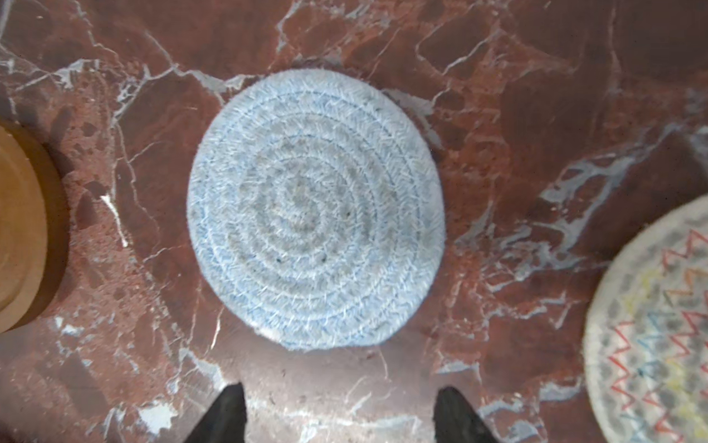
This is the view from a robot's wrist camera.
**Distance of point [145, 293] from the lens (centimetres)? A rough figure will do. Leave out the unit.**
18

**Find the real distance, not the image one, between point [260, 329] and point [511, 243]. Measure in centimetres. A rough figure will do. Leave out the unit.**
10

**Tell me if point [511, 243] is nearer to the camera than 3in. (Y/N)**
N.

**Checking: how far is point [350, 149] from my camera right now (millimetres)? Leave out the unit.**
144

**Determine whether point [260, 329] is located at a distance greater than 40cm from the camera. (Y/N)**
N.

